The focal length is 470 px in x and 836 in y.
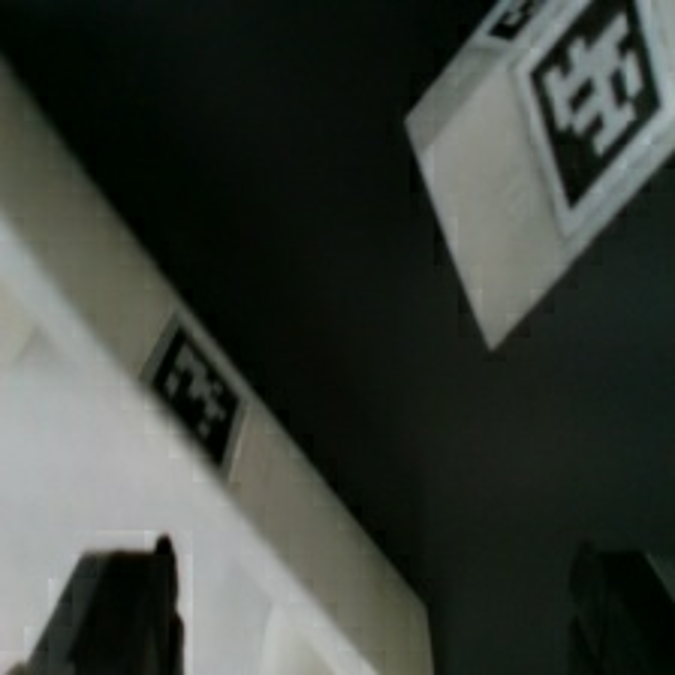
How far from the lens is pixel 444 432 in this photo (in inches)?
5.61

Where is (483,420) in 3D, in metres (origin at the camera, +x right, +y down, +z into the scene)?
(0.042, 0.015, 0.142)

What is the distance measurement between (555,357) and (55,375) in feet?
0.464

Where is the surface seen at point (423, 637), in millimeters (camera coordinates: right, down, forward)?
(25, 53, 146)

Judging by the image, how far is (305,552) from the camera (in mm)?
123

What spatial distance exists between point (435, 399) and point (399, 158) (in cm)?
4.2

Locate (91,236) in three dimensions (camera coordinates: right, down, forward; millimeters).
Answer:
(-61, -13, 117)

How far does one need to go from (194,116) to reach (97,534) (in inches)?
3.06

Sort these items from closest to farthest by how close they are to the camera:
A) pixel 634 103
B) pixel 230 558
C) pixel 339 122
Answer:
pixel 634 103, pixel 339 122, pixel 230 558

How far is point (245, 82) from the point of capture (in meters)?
0.121

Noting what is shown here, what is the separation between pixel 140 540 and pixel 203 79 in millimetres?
80

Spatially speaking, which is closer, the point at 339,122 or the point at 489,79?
the point at 489,79

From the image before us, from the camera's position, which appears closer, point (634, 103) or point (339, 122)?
point (634, 103)

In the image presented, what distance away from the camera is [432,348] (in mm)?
137

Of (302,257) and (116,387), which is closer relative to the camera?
(116,387)

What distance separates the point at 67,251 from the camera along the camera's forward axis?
0.356 ft

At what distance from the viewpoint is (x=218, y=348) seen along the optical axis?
136mm

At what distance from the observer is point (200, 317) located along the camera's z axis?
0.134 metres

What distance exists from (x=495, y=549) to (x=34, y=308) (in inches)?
5.17

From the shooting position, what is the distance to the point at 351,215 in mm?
128

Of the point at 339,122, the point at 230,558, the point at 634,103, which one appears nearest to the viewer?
the point at 634,103

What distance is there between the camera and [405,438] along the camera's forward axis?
14.3 centimetres

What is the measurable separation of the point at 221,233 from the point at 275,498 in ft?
0.140
